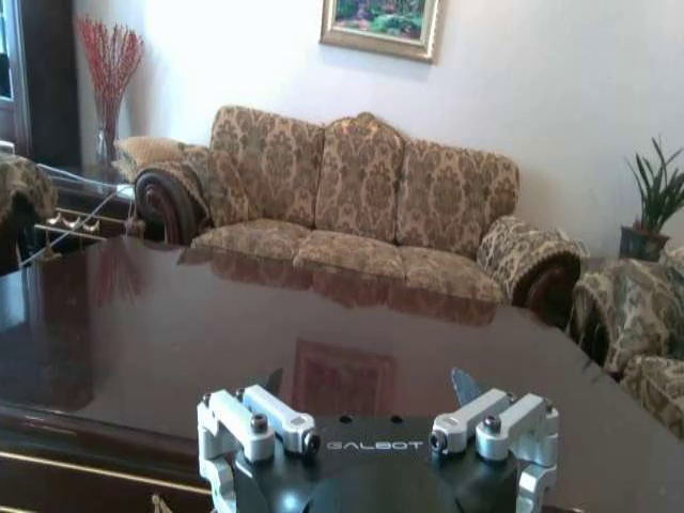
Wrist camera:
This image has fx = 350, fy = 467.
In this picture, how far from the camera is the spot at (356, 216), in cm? Roughly 230.7 centimeters.
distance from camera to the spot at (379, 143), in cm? 231.5 centimeters, roughly.
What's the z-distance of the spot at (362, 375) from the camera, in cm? The camera is 82.1 centimeters from the spot at (362, 375).
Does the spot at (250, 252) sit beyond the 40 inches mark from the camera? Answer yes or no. Yes.
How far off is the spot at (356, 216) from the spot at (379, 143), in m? The distance is about 0.397 meters.
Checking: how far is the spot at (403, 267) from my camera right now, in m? Its depth is about 1.866 meters.
